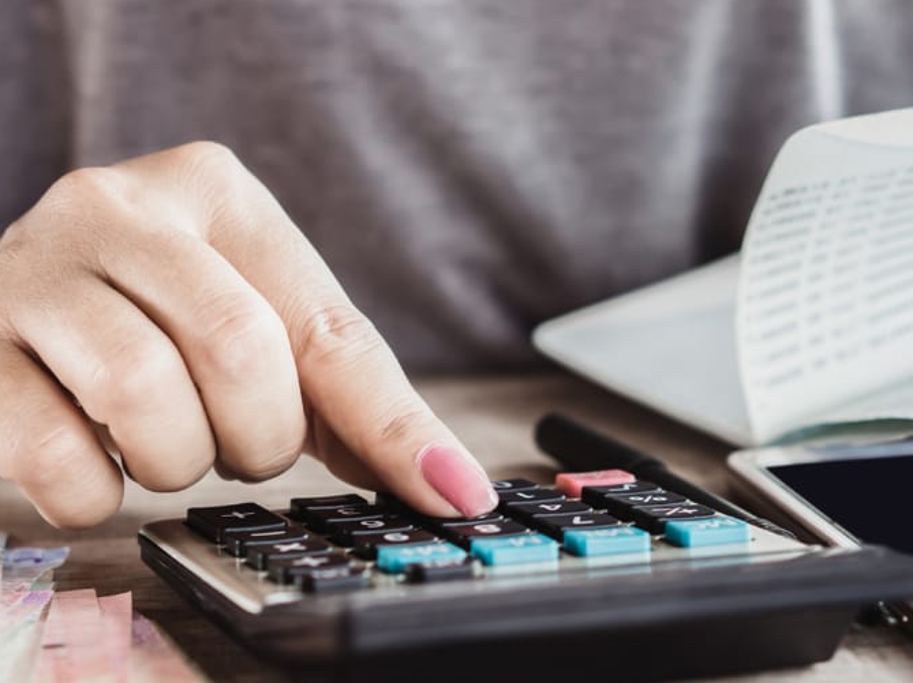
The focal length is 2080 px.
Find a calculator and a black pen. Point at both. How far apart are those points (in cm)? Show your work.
Calculator: pixel (515, 589), depth ≈ 32.6 cm
Black pen: pixel (633, 461), depth ≈ 45.9 cm
Difference across the image ≈ 3.2 cm
Depth difference = 45.9 - 32.6 = 13.3 cm
Distance = sqrt(difference across the image^2 + depth difference^2) = sqrt(3.2^2 + 13.3^2) = 13.7 cm
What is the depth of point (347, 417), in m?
0.41
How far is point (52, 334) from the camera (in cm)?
40.5
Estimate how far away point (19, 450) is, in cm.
40.9
